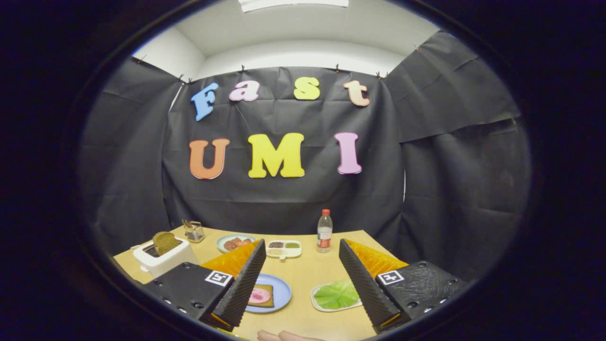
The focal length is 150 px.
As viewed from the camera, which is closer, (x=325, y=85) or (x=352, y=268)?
(x=352, y=268)

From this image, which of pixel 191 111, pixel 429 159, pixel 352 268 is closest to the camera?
pixel 352 268

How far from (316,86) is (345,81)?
275 mm

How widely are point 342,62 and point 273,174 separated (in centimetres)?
127.5

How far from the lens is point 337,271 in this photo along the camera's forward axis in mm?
444

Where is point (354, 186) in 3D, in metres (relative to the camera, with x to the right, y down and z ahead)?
(0.318, 0.096, 0.986)

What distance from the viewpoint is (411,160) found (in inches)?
34.13

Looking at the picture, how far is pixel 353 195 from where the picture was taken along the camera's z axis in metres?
0.99

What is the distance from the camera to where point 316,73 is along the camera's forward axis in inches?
37.92

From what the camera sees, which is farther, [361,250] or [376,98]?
[376,98]

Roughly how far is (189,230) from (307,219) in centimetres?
71.2

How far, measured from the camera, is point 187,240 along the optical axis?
507mm

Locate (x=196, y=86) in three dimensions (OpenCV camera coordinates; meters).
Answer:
(-0.983, -0.887, 0.828)

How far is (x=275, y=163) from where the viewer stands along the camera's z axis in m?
0.93

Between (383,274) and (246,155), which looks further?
(246,155)

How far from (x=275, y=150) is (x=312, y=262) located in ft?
2.44

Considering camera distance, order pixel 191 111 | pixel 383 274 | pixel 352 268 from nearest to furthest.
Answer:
pixel 383 274
pixel 352 268
pixel 191 111

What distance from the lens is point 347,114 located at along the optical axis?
97.6 centimetres

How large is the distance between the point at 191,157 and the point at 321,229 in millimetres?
988

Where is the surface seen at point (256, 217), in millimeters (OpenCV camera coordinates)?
(-322, 314, 892)

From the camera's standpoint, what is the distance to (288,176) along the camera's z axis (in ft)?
3.07

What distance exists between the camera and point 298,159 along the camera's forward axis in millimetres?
947

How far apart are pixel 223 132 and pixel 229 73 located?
2.207 feet
